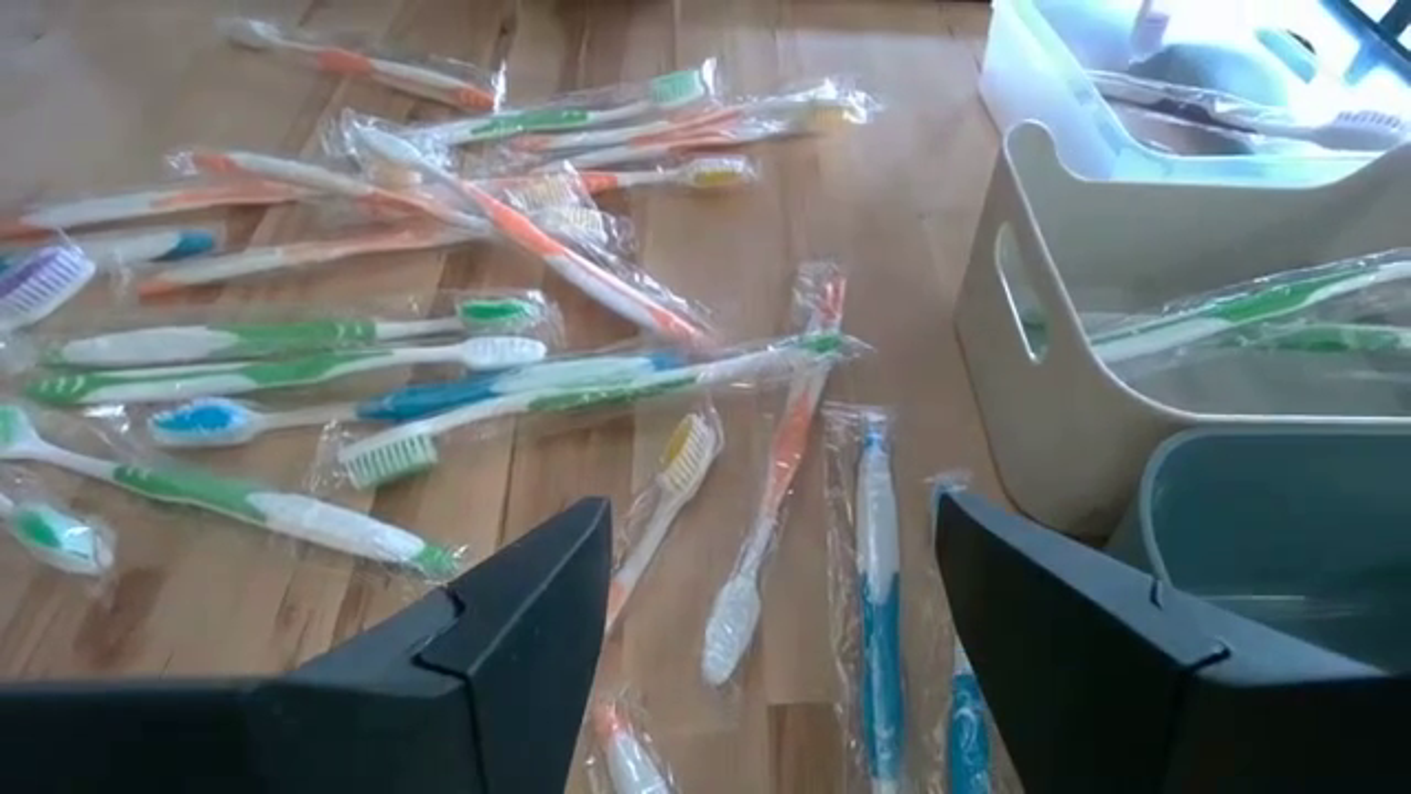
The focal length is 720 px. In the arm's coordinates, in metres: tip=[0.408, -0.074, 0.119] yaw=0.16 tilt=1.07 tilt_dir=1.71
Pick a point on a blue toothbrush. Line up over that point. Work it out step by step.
Blue toothbrush: pixel (212, 420)
Going straight down, the gripper lands at: (739, 741)
Offset right in the picture ≈ -0.180 m
Offset up in the picture ≈ 0.093 m
Picture right, in the arm's axes = (cos(yaw), sin(yaw)) = (cos(0.16), sin(0.16)) = (0.987, 0.159)
Picture up, in the arm's axes = (-sin(yaw), cos(yaw)) = (-0.159, 0.987)
Move = offset right · picture right + offset up · picture up = -0.180 · (0.987, 0.159) + 0.093 · (-0.159, 0.987) = (-0.192, 0.063) m
New position = tip + move = (0.408, -0.074) + (-0.192, 0.063) = (0.216, -0.011) m
Distance to move = √((-0.192)² + 0.063²) = 0.202 m
Lined up to begin with (within 0.02 m)? 0.202 ≥ 0.02, so no
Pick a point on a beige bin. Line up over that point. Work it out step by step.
Beige bin: pixel (1105, 245)
Going straight down, the gripper lands at: (739, 741)
Offset right in the picture ≈ 0.158 m
Offset up in the picture ≈ 0.192 m
Picture right, in the arm's axes = (cos(yaw), sin(yaw)) = (cos(0.16), sin(0.16)) = (0.987, 0.159)
Picture up, in the arm's axes = (-sin(yaw), cos(yaw)) = (-0.159, 0.987)
Move = offset right · picture right + offset up · picture up = 0.158 · (0.987, 0.159) + 0.192 · (-0.159, 0.987) = (0.125, 0.215) m
New position = tip + move = (0.408, -0.074) + (0.125, 0.215) = (0.533, 0.141) m
Distance to move = √(0.125² + 0.215²) = 0.249 m
Lined up to begin with (within 0.02 m)? 0.249 ≥ 0.02, so no
